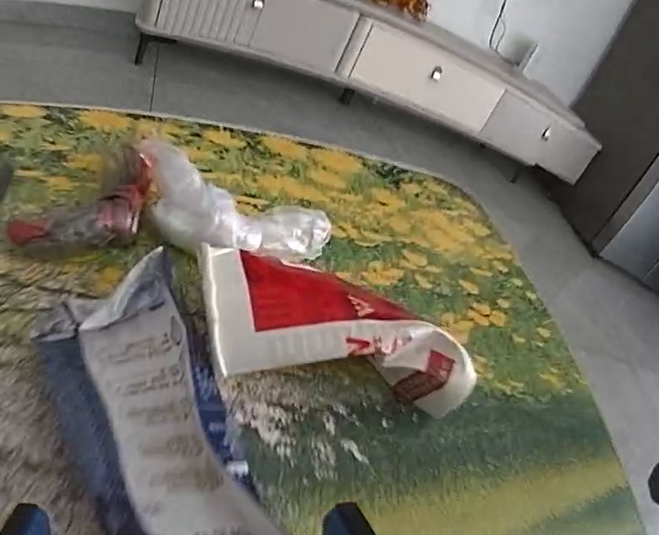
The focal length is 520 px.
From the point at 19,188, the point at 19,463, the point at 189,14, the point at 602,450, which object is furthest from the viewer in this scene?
the point at 189,14

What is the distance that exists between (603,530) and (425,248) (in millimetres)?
218

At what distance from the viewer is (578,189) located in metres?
2.137

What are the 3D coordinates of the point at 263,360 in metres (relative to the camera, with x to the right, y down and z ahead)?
(-0.025, 0.036, 0.198)

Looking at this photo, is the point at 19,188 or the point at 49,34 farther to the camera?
the point at 49,34

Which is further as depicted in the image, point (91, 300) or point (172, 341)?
point (91, 300)

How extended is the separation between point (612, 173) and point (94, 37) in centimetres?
203.8

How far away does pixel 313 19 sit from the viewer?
1497 millimetres

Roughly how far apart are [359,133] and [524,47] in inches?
37.58

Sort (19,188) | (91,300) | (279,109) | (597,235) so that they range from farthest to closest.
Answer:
(597,235)
(279,109)
(19,188)
(91,300)

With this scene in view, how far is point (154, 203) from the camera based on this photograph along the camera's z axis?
0.787ft

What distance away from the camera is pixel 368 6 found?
1.522 m

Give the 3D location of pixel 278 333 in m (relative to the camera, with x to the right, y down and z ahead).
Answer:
(-0.020, 0.026, 0.201)

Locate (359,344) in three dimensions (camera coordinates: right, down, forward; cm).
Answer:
(1.2, 3.0, 20.6)

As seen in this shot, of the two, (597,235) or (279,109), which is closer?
(279,109)

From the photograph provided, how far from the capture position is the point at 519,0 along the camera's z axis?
1.826 meters

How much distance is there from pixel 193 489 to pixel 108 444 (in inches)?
1.24

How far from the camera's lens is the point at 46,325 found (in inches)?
7.32

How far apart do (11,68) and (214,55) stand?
0.718m

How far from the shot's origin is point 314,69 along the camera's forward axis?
1.621m

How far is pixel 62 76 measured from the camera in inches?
49.71

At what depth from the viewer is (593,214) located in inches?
80.66

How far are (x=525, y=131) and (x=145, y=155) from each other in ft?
6.445
